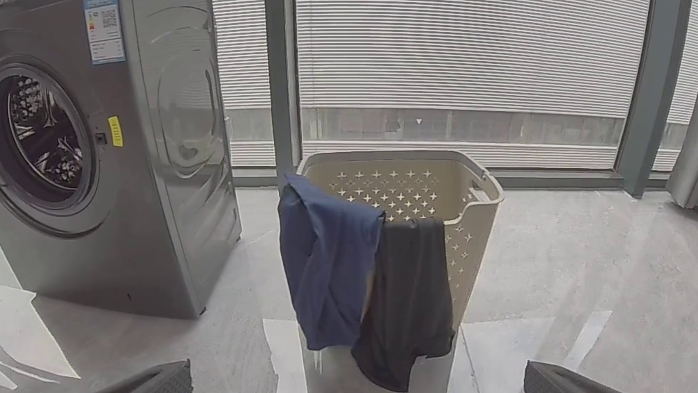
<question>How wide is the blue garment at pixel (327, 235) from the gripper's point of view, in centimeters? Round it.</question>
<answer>Looks like 15 cm.</answer>
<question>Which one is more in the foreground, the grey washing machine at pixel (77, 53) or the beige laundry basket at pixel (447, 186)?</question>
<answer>That would be the grey washing machine.</answer>
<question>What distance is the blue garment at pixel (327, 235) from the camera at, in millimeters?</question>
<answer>The depth is 550 mm.</answer>
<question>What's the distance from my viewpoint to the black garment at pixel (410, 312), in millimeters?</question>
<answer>Around 626 mm.</answer>
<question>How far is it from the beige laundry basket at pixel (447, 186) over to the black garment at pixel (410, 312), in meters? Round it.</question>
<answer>Roughly 0.33 m in a straight line.</answer>
